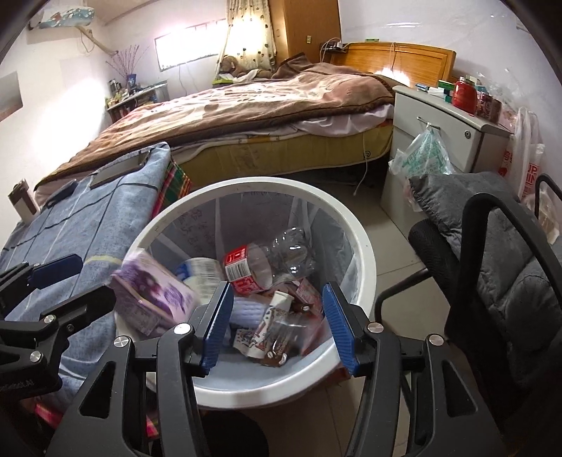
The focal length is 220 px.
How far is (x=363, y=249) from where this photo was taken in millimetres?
167

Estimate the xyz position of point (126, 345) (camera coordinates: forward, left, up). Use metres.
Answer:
(0.060, 0.057, -0.043)

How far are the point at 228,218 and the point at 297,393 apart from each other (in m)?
0.223

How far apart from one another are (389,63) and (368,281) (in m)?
1.469

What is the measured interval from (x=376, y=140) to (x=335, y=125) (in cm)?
18.4

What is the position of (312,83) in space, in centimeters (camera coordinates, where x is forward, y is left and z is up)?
(107.7, -22.9, 91.7)

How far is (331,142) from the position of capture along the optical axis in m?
0.726

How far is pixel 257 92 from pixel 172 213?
127.3 cm

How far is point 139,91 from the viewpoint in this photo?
180.6cm

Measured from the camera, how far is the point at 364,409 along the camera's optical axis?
0.141 feet

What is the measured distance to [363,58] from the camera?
1.117 metres

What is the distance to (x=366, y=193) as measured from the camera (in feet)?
3.253

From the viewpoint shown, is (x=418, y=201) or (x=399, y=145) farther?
(x=399, y=145)

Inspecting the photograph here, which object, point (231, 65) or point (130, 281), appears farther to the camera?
point (231, 65)

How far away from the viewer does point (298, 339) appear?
212mm

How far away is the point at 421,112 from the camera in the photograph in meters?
0.492

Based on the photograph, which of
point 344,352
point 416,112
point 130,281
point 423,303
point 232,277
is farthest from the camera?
point 423,303

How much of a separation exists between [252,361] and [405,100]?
32.57 inches

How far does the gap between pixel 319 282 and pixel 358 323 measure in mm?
193

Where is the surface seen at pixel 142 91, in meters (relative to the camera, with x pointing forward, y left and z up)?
(1.761, 1.539, 1.646)

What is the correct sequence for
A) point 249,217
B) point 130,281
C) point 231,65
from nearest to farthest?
1. point 130,281
2. point 249,217
3. point 231,65

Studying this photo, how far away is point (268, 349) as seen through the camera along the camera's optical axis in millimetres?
206

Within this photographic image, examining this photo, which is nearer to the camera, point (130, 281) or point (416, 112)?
point (130, 281)
